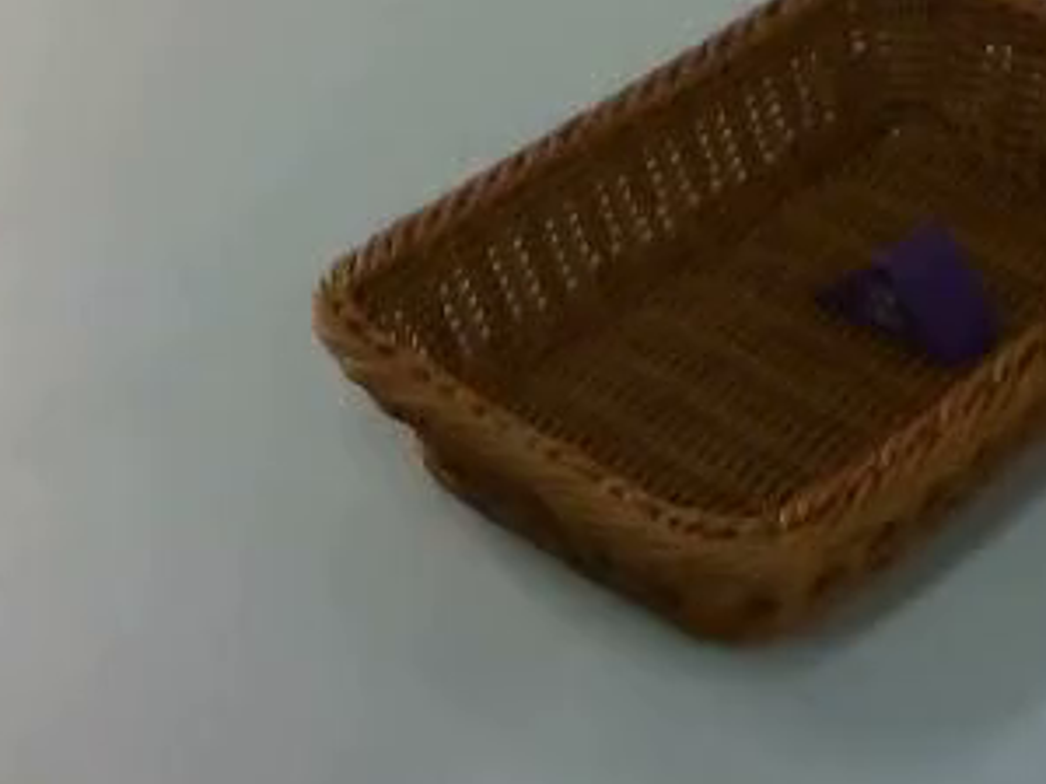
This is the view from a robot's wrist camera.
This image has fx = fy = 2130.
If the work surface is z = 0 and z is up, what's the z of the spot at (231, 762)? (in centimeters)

0.0

